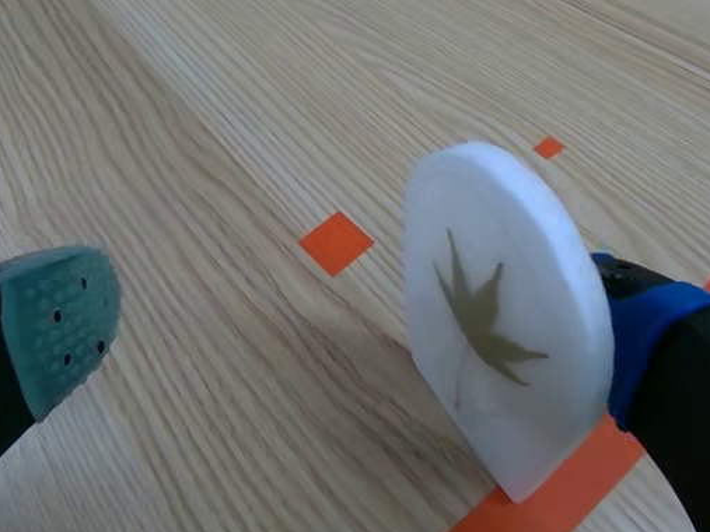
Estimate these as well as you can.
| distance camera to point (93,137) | 23 centimetres. |
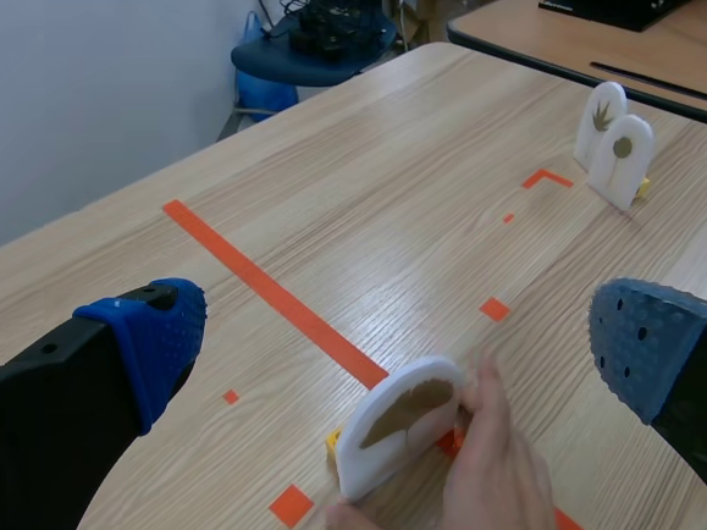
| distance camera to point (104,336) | 8 centimetres. |
